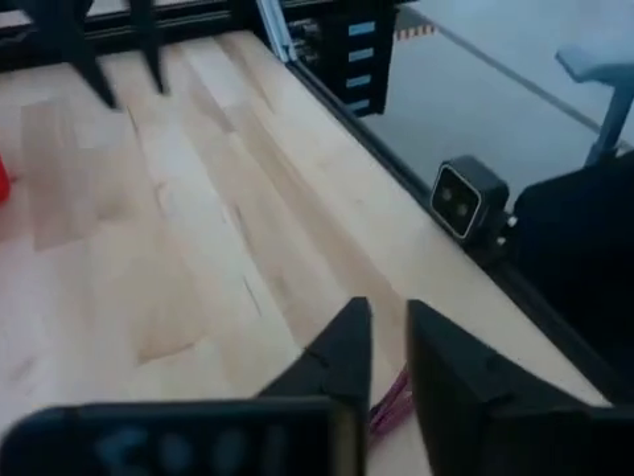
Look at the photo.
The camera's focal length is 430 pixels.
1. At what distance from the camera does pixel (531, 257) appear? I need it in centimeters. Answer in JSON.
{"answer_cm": 29.4}
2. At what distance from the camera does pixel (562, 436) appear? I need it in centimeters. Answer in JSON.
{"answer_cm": 3.9}
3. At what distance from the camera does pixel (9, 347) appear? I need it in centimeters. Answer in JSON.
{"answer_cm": 25.9}
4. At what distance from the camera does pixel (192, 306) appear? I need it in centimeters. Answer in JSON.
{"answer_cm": 27.6}
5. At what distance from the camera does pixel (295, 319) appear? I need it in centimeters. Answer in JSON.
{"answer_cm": 26.9}
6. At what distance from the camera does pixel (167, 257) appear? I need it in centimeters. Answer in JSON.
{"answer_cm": 30.2}
